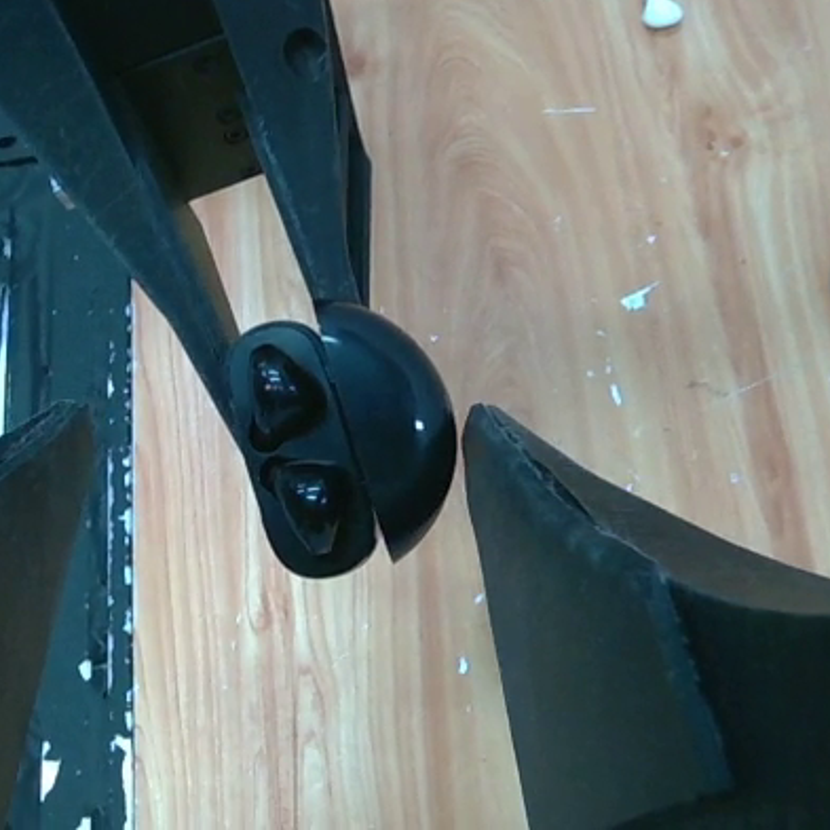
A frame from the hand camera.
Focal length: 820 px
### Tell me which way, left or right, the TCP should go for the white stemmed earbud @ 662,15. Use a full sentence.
Measured against the claw, the white stemmed earbud @ 662,15 lies right.

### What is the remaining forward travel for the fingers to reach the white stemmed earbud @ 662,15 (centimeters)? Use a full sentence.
Moving straight along its axis, the tool tip reaches the level of the white stemmed earbud @ 662,15 after 26.6 cm.

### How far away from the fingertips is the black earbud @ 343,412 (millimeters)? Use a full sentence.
The black earbud @ 343,412 is located 15 mm from the end effector's fingertips.

